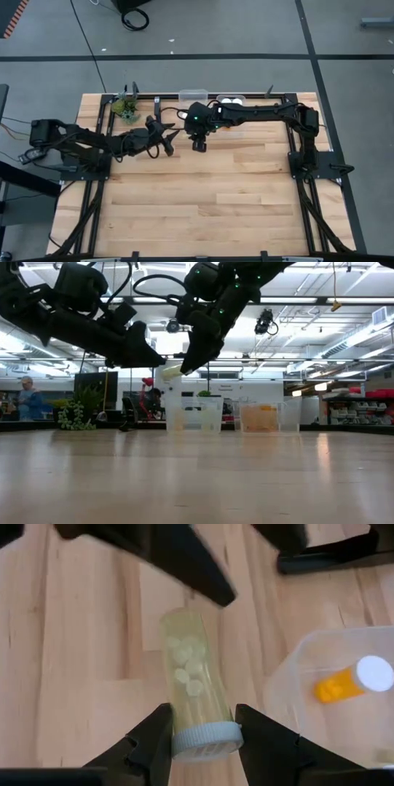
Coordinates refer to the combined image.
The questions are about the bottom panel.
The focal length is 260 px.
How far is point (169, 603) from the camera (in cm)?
25.4
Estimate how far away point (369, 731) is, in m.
0.232
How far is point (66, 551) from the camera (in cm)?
26.3
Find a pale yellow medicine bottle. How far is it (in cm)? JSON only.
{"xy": [194, 687], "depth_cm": 10.1}
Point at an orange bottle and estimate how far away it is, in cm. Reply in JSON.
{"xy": [349, 684], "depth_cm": 18.8}
